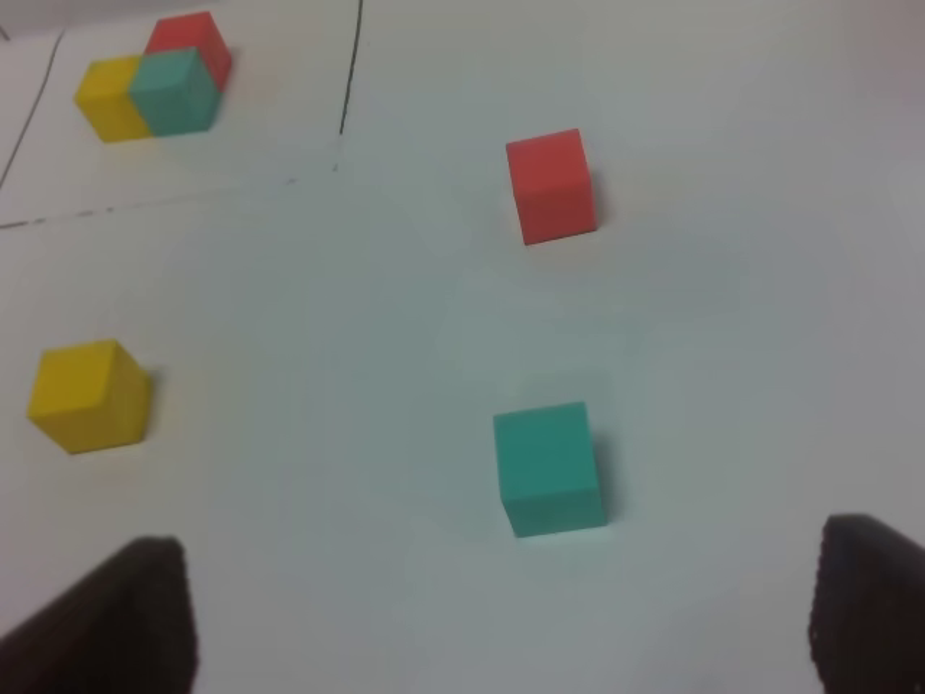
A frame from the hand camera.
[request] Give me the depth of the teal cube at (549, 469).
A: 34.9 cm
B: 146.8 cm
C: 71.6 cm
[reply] A: 34.9 cm
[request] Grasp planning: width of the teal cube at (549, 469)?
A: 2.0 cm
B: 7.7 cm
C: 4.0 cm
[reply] C: 4.0 cm
